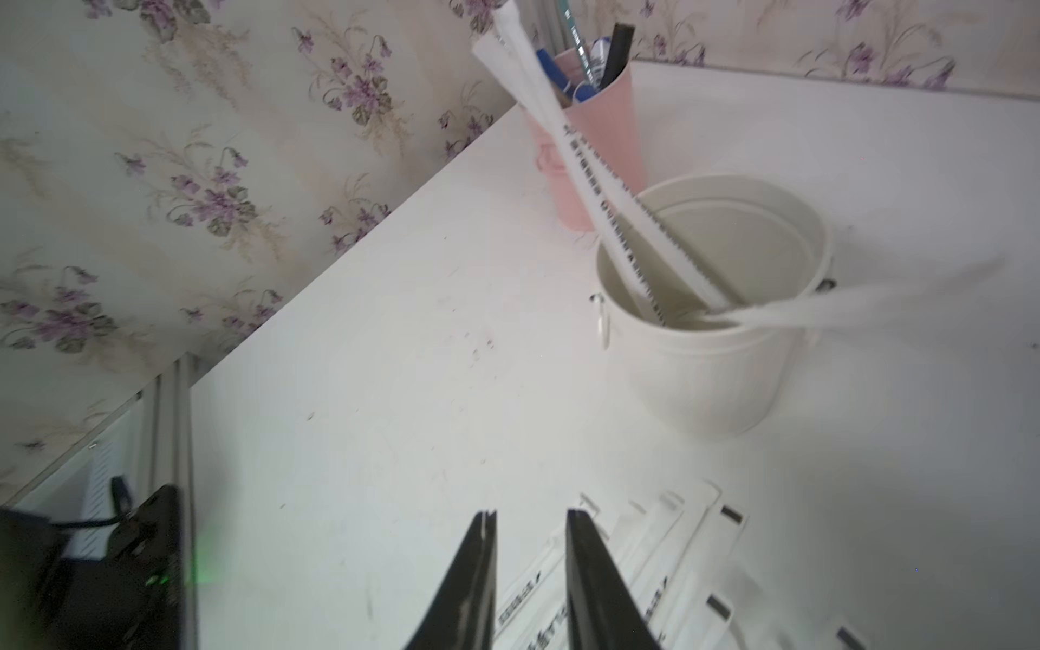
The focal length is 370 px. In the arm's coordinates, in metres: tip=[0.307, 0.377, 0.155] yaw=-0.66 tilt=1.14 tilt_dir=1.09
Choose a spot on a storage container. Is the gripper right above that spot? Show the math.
Storage container: pixel (714, 359)
Going straight down, the gripper lands at: (616, 577)
Gap right in the image ~ 0.065 m
Gap up in the image ~ 0.064 m
Image right, in the arm's axes = (cos(yaw), sin(yaw)) = (cos(-0.66), sin(-0.66)) = (0.790, -0.613)
Image up, in the arm's axes = (-sin(yaw), cos(yaw)) = (0.613, 0.790)
Move = gap right * image right + gap up * image up = 0.065 * (0.790, -0.613) + 0.064 * (0.613, 0.790) = (0.091, 0.011) m
Target = tip + move = (0.307, 0.377) + (0.091, 0.011) = (0.398, 0.388) m
Distance to move = sqrt(0.091**2 + 0.011**2) = 0.092 m
Lined up (within 0.02 m)? 0.092 >= 0.02, so no
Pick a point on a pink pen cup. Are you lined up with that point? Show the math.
Pink pen cup: pixel (596, 129)
Going straight down, the gripper lands at: (616, 577)
Gap right in the image ~ 0.037 m (as if seen from straight overhead; perspective puts the point's pixel left of the landing spot)
Gap up in the image ~ 0.263 m
Image right, in the arm's axes = (cos(yaw), sin(yaw)) = (cos(-0.66), sin(-0.66)) = (0.790, -0.613)
Image up, in the arm's axes = (-sin(yaw), cos(yaw)) = (0.613, 0.790)
Move = gap right * image right + gap up * image up = 0.037 * (0.790, -0.613) + 0.263 * (0.613, 0.790) = (0.190, 0.185) m
Target = tip + move = (0.307, 0.377) + (0.190, 0.185) = (0.497, 0.562) m
Distance to move = sqrt(0.190**2 + 0.185**2) = 0.265 m
Lined up (within 0.02 m)? 0.265 >= 0.02, so no
